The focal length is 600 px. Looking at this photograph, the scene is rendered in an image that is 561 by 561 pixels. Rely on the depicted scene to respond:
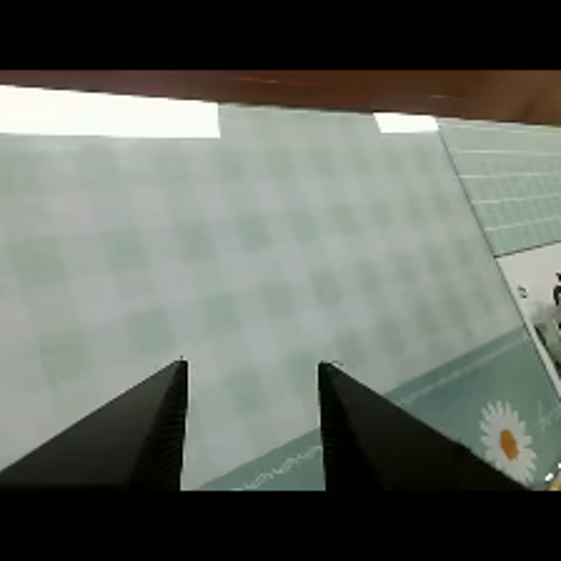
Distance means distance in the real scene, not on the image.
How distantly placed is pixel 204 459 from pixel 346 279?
282mm

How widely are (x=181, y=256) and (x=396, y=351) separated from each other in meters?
0.291

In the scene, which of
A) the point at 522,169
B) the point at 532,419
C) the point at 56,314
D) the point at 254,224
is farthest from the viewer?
the point at 522,169

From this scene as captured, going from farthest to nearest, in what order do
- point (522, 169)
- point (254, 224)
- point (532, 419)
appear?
point (522, 169) > point (532, 419) > point (254, 224)

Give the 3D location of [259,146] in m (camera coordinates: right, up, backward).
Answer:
(-0.003, 0.160, -0.671)

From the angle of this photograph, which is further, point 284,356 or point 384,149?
point 384,149

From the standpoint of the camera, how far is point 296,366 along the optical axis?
23.51 inches

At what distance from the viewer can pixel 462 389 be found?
29.57 inches

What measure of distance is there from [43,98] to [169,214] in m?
0.146

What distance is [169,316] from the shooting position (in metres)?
0.526

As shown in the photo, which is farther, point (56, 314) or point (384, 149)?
point (384, 149)

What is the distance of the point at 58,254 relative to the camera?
0.482 metres

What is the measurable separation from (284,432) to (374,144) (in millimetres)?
441

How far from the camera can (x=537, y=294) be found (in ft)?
3.152

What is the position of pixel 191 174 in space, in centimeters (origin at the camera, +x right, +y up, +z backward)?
(-6.9, 11.5, -59.6)

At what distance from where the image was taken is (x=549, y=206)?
1109mm

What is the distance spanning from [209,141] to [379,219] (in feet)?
0.839

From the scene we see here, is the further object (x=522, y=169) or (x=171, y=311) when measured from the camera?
(x=522, y=169)

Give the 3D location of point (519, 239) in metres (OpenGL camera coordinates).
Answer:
(0.425, 0.084, -0.991)

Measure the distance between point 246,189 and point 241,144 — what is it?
0.055 meters

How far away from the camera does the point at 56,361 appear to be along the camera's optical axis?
1.485 feet

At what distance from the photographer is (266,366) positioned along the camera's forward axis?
1.881 ft

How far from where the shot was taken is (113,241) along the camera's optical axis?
20.35 inches
